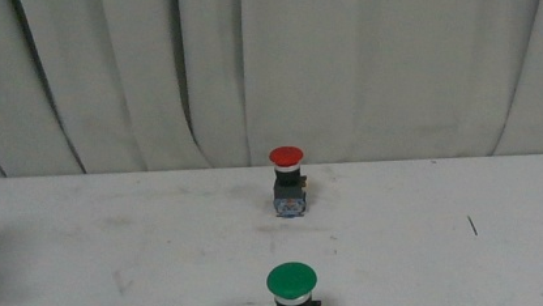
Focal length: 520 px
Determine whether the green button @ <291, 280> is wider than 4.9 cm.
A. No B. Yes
A. No
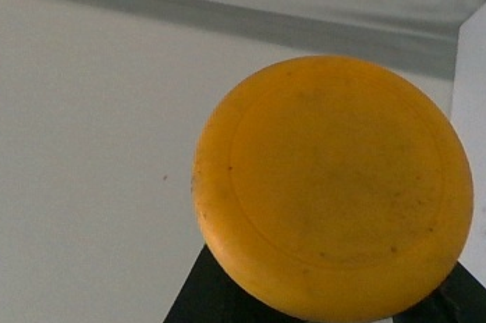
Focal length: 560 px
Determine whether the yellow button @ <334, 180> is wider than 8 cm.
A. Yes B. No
B. No
